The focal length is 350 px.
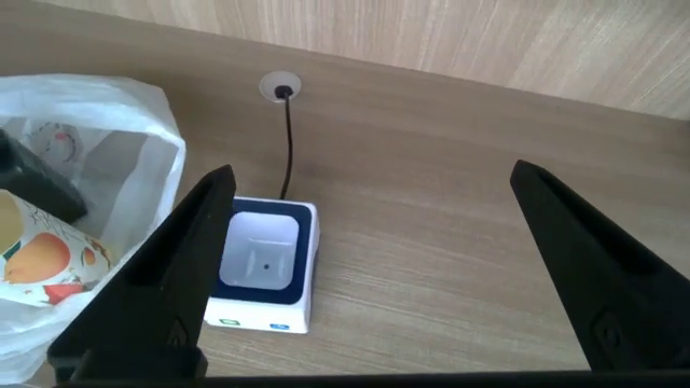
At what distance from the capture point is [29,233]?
0.842 feet

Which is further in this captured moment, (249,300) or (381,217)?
(381,217)

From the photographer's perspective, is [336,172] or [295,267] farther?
[336,172]

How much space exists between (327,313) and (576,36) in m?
0.44

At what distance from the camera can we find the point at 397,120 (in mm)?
479

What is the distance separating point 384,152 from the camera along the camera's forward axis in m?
0.45

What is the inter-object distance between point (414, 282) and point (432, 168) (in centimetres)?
14.9

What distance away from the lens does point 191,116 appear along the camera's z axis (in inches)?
18.05

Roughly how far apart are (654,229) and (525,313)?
0.21m

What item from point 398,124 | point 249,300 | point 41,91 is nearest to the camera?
point 249,300

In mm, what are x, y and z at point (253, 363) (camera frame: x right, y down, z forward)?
(-81, 155, 317)

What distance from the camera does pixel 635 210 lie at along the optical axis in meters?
0.43

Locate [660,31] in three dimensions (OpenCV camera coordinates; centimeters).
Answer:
(36.6, -18.5, 40.7)

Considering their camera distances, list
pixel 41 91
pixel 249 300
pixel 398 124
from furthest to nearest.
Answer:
pixel 398 124 > pixel 41 91 > pixel 249 300

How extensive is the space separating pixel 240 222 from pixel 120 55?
1.222 ft

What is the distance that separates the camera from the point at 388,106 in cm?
49.3

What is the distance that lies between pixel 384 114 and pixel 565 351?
33.9 cm

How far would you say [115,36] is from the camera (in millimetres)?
525

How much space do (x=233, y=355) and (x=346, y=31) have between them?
0.42m

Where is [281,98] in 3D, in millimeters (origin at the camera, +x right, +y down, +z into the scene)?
(-85, -129, 485)

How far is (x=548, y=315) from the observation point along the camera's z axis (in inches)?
14.13

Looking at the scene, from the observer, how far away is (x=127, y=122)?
0.34m

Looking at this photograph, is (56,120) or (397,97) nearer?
(56,120)
